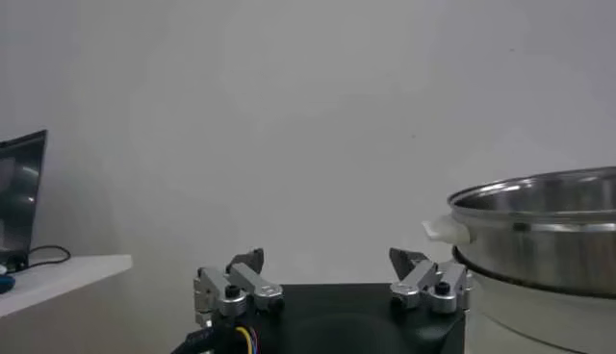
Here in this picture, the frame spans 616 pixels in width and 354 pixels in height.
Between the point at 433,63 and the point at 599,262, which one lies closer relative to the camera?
the point at 599,262

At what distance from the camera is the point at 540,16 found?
625 millimetres

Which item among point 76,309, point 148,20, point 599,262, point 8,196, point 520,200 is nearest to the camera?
point 599,262

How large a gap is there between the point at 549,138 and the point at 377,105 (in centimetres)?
35.6

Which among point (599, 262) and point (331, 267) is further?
point (331, 267)

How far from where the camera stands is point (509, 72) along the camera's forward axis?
0.638 m

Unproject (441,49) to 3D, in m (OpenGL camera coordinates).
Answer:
(0.268, 0.268, -0.646)

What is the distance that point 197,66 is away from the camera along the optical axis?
0.696 metres

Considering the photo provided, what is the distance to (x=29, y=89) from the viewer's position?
73.5cm

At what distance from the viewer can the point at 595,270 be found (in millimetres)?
254

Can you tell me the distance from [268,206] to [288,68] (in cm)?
30.2

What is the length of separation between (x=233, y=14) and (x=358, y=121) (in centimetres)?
35.7

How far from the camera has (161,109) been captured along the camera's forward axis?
27.94 inches

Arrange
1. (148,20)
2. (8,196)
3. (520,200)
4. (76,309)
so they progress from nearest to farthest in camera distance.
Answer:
(520,200), (8,196), (148,20), (76,309)

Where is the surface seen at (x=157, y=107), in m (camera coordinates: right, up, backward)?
(-0.347, 0.164, -0.710)

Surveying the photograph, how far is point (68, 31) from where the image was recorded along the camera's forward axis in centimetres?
71.8

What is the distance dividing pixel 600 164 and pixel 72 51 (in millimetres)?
1171

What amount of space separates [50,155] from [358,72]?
2.433ft

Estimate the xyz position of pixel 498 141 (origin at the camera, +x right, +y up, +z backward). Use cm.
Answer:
(38.8, 7.9, -65.1)

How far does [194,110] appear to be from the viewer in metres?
0.703

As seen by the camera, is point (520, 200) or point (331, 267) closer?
point (520, 200)

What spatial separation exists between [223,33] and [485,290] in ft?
2.217

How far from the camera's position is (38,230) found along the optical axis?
75.8 cm
